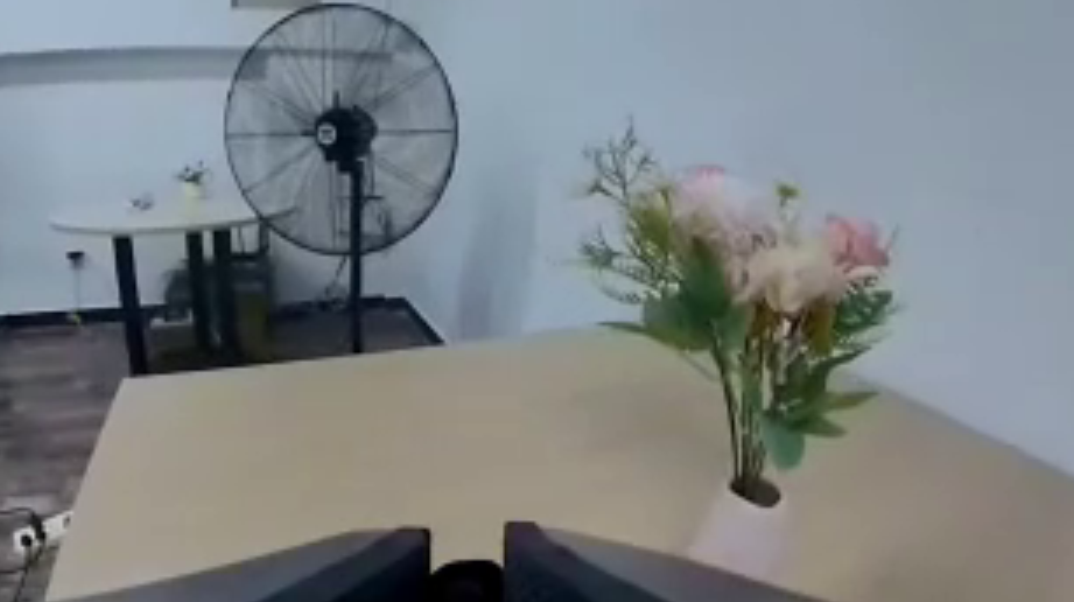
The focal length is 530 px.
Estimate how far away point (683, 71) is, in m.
1.02
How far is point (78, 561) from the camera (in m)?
0.32
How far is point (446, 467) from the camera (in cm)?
49.9
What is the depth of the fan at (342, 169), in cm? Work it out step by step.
Actual size: about 71.3 cm
Endpoints: (227, 110), (427, 212)
Size in the image = sqrt((427 - 227)^2 + (212 - 110)^2) = 225 px
Depth = focal length * actual size / size in the image = 530 * 71.3 / 225 = 168.0 cm
